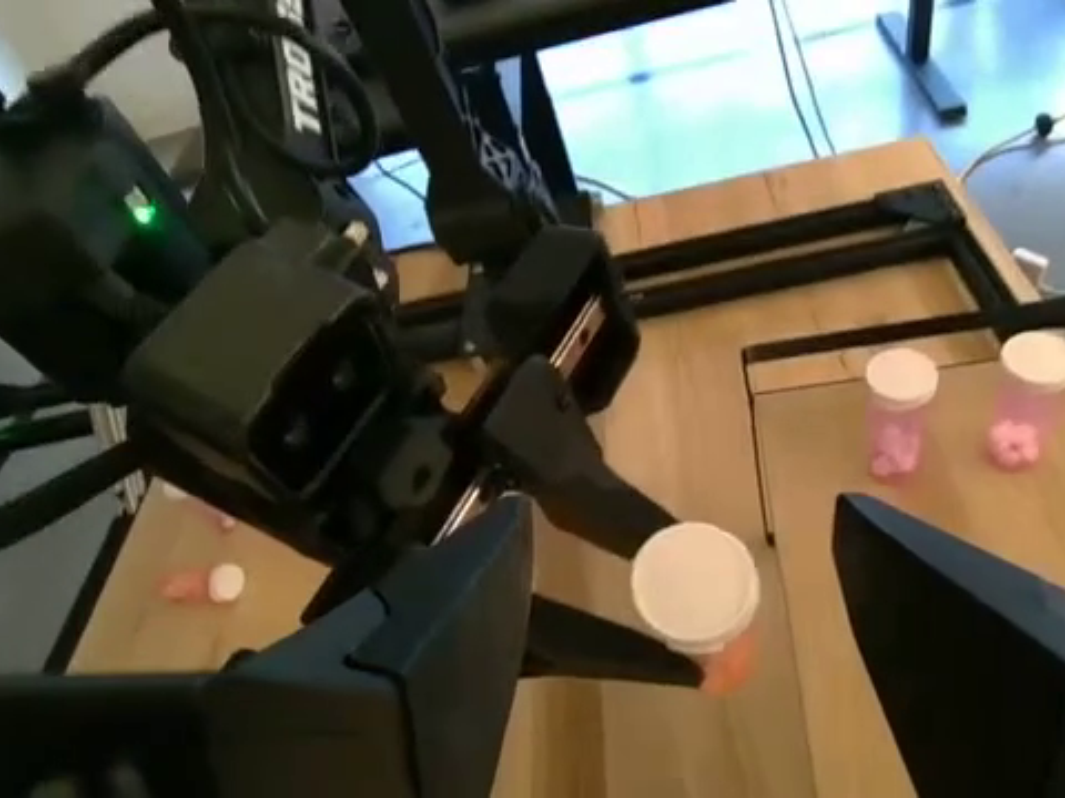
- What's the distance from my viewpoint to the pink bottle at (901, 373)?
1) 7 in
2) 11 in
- 2)
